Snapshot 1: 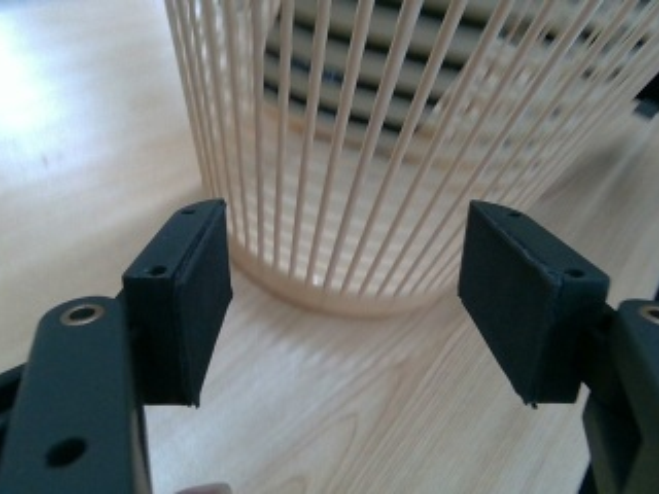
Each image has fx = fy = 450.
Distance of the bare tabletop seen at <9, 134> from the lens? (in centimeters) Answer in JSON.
{"answer_cm": 31.1}

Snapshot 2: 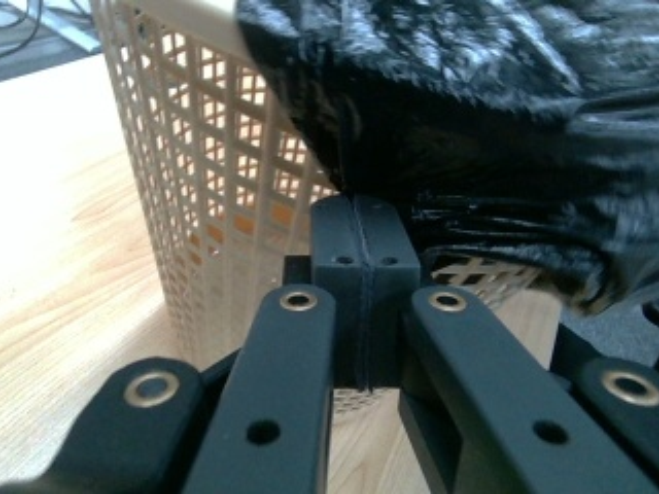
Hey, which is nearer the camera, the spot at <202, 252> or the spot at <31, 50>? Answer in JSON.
{"answer": "spot at <202, 252>"}

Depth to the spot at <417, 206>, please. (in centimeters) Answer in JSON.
{"answer_cm": 12.1}

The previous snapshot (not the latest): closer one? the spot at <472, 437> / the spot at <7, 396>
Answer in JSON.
{"answer": "spot at <7, 396>"}

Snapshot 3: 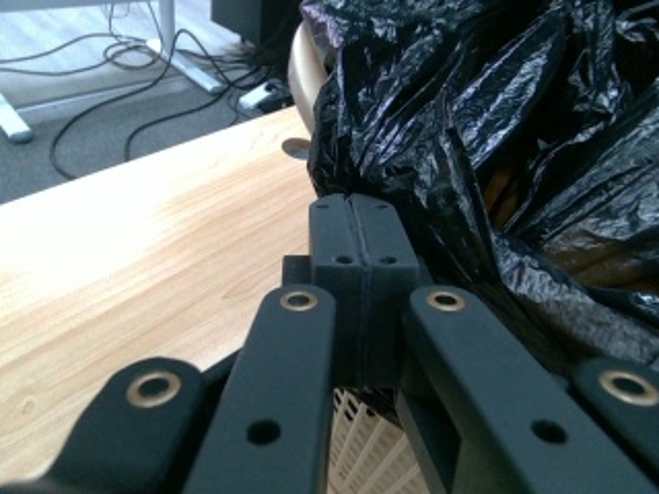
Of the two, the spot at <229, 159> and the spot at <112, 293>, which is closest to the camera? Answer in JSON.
{"answer": "spot at <112, 293>"}

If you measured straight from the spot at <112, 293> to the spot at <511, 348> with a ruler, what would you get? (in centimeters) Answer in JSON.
{"answer_cm": 36.3}

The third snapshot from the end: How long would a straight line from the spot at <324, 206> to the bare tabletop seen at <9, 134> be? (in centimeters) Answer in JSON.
{"answer_cm": 25.9}

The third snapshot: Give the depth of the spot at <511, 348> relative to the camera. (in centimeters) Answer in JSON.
{"answer_cm": 6.6}

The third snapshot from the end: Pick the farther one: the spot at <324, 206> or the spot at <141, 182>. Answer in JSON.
{"answer": "spot at <141, 182>"}

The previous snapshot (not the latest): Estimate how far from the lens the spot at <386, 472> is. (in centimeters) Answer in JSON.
{"answer_cm": 28.3}

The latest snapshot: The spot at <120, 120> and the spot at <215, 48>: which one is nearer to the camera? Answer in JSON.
{"answer": "spot at <120, 120>"}

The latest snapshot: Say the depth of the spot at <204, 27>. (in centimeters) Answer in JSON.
{"answer_cm": 219.0}

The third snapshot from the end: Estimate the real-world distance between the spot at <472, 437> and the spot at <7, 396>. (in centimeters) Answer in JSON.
{"answer_cm": 21.2}

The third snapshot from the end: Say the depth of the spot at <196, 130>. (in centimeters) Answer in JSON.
{"answer_cm": 22.7}

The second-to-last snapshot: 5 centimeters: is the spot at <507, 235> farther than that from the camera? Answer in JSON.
{"answer": true}

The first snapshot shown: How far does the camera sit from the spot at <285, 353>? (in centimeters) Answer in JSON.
{"answer_cm": 23.8}

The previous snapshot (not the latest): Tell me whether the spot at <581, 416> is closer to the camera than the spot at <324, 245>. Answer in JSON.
{"answer": true}

